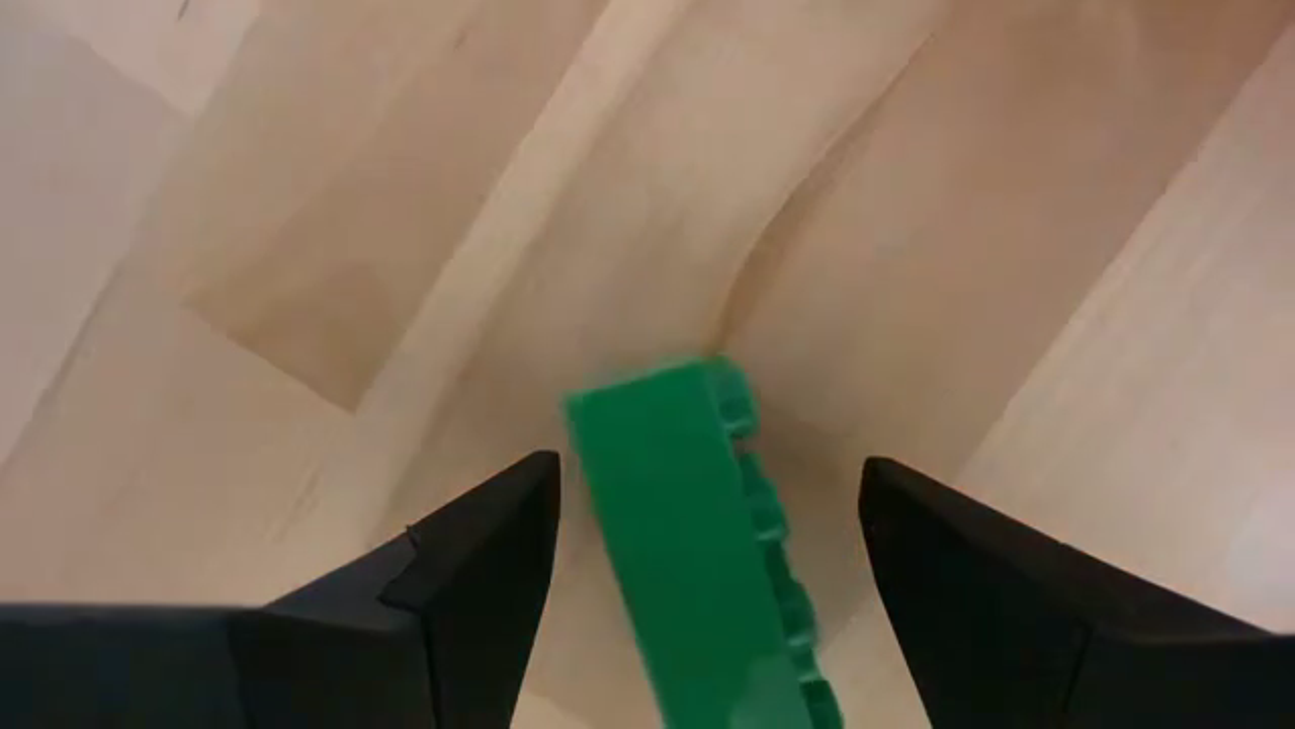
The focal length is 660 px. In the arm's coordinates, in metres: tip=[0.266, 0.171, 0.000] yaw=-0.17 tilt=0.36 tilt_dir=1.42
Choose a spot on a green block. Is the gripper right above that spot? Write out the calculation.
Green block: pixel (688, 529)
Going straight down, the gripper lands at: (714, 484)
Error right in the picture ≈ -0.005 m
Error up in the picture ≈ -0.007 m
Picture right, in the arm's axes = (cos(yaw), sin(yaw)) = (cos(-0.17), sin(-0.17)) = (0.986, -0.169)
Picture up, in the arm's axes = (-sin(yaw), cos(yaw)) = (0.169, 0.986)
Move = error right × picture right + error up × picture up = -0.005 × (0.986, -0.169) + (-0.007) × (0.169, 0.986) = (-0.006, -0.006) m
New position = tip + move = (0.266, 0.171) + (-0.006, -0.006) = (0.260, 0.165) m
Length of the move = √((-0.006)² + (-0.006)²) = 0.008 m
Lined up (within 0.02 m)? 0.008 < 0.02, so yes
